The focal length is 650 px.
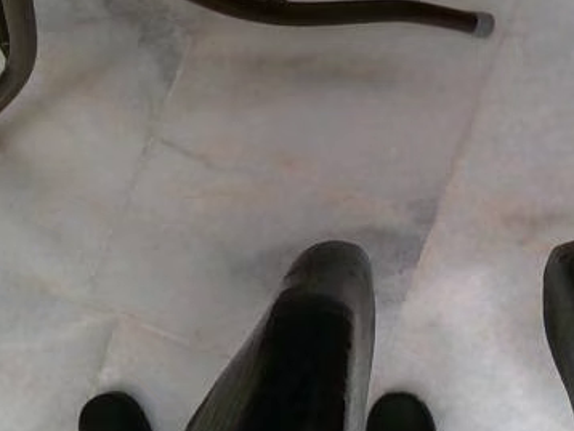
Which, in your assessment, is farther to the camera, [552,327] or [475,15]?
[475,15]

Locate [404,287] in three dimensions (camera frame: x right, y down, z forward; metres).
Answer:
(0.120, 0.074, 0.650)

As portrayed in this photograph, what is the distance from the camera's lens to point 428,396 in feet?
2.055

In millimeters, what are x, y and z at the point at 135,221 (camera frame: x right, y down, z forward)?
(-159, 7, 722)

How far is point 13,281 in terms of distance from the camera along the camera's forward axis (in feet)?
2.427

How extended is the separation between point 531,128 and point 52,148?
20.64 inches

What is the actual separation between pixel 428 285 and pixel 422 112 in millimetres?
183

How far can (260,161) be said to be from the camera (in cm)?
70.5

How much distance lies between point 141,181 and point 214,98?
120 millimetres

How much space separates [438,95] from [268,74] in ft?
0.613

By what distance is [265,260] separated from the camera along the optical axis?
0.684 metres

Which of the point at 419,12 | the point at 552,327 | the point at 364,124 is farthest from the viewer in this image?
the point at 364,124

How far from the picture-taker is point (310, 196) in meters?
0.687

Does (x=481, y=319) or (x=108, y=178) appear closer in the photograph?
(x=481, y=319)

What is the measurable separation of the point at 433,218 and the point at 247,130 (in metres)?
0.222

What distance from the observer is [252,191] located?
701 millimetres

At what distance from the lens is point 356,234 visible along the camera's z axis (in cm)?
66.9

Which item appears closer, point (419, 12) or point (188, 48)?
point (419, 12)

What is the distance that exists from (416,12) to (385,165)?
0.158 m

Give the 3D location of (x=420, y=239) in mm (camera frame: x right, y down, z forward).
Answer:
(138, 25, 655)

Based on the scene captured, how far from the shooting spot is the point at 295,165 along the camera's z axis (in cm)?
69.6

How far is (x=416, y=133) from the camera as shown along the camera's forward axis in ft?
2.215

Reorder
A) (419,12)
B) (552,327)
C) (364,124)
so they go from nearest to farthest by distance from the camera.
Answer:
(552,327), (419,12), (364,124)
